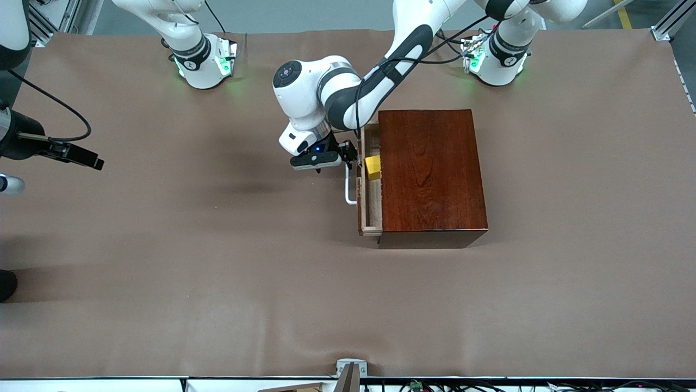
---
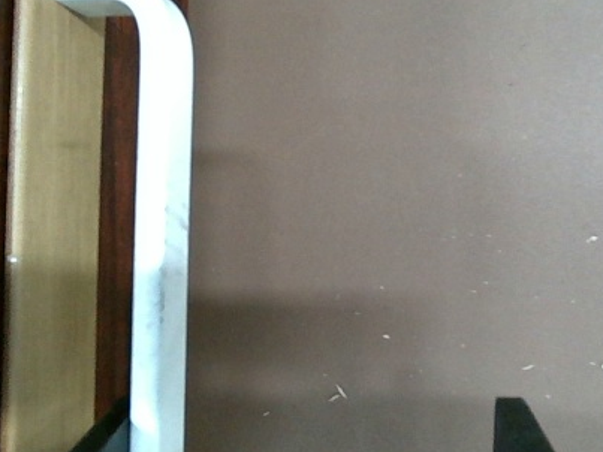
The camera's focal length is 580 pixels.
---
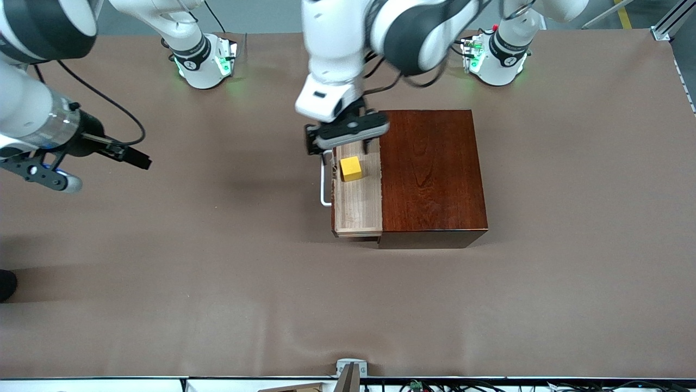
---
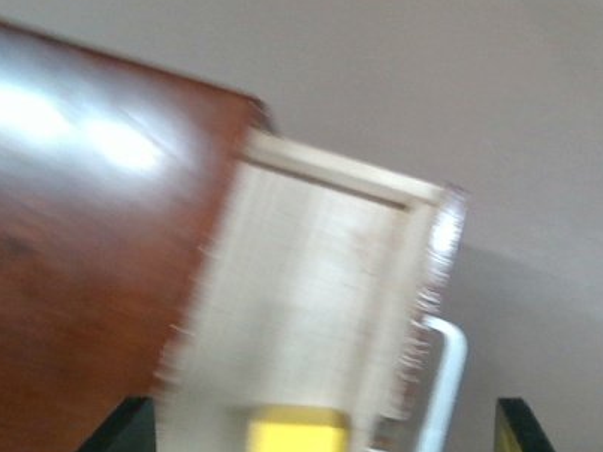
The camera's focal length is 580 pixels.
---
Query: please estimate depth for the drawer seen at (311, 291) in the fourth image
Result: ~39.8 cm.
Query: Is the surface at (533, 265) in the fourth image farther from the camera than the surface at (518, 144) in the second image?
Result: Yes.
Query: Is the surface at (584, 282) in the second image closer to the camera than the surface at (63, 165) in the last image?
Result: Yes.
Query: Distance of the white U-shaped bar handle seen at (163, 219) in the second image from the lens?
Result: ~13.6 cm.
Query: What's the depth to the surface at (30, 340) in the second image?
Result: ~14.3 cm.
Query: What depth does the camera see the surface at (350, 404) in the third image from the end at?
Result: ~27.8 cm.
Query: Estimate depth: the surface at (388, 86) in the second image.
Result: ~27.1 cm.
